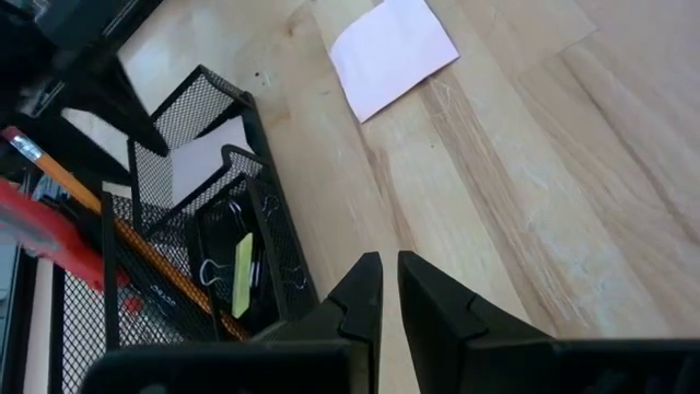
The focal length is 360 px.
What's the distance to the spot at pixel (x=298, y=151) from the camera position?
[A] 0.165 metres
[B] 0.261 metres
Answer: [B] 0.261 metres
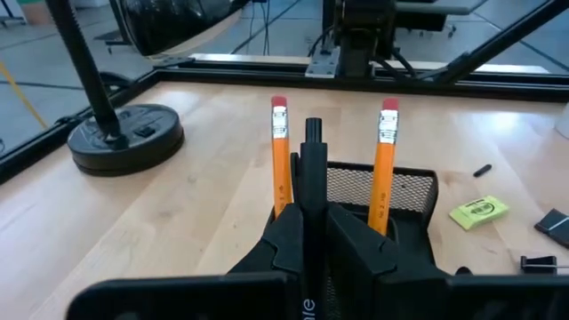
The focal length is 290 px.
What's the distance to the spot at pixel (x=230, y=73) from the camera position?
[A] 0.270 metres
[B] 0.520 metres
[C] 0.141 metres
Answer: [B] 0.520 metres
